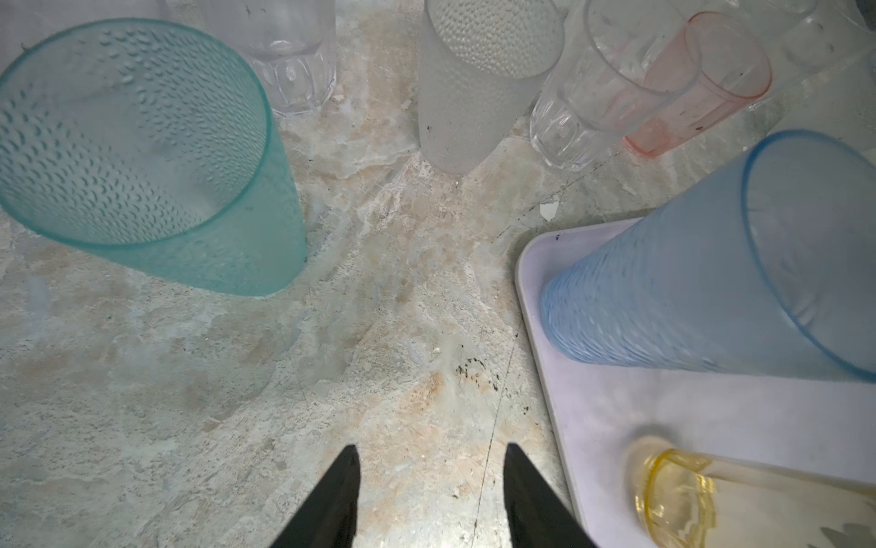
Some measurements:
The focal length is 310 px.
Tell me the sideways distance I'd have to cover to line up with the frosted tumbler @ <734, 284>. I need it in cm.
Just about 9.7 centimetres right.

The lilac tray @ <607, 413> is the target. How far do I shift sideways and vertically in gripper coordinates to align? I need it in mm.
Move the gripper 127 millimetres right and 91 millimetres down.

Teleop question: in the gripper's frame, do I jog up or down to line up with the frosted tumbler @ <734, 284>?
You'd move up.

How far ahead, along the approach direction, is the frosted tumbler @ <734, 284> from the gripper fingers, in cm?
2.4 centimetres ahead.

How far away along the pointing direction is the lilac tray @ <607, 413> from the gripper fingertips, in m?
That'd be 0.095 metres.

